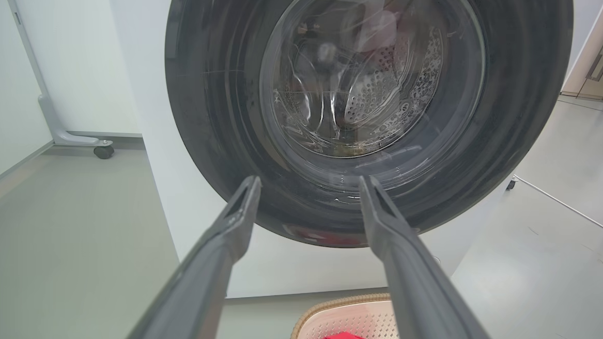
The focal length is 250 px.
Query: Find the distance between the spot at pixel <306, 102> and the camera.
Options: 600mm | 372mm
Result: 372mm
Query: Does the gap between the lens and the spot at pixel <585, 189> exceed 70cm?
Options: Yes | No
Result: Yes
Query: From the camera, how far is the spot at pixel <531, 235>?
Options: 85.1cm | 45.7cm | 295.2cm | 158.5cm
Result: 85.1cm
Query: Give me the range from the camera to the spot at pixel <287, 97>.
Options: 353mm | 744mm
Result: 353mm
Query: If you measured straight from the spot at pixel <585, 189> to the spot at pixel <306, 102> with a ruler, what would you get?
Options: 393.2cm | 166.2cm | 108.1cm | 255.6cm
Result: 166.2cm
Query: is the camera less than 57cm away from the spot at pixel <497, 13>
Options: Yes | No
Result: Yes
